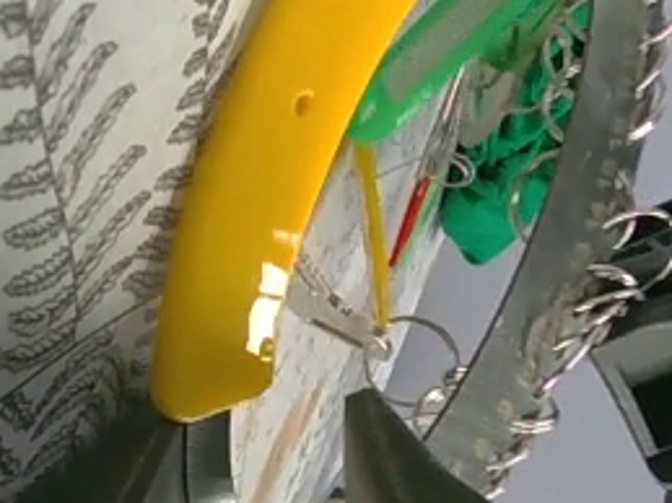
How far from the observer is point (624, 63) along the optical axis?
0.173 meters

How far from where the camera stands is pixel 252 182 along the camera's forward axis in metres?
0.123

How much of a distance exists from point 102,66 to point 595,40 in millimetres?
106

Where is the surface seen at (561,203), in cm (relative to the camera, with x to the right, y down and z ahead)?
(3.9, -0.8, 17.9)

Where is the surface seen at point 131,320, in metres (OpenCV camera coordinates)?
(-0.026, 0.009, 0.126)

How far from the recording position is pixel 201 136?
119mm

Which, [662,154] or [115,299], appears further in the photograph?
[662,154]

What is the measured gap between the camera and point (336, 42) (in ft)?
0.414

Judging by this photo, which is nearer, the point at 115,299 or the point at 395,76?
the point at 115,299

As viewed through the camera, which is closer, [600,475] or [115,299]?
[115,299]

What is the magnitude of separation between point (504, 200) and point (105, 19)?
517 mm

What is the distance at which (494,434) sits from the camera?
6.96 inches

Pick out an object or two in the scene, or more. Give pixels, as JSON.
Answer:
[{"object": "flat silvery band", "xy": [608, 162]}]

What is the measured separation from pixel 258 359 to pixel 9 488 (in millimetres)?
37

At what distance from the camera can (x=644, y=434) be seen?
251 millimetres

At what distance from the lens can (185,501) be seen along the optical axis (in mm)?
133

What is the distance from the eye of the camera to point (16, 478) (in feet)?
0.353

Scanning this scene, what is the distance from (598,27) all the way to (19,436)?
11.7 cm
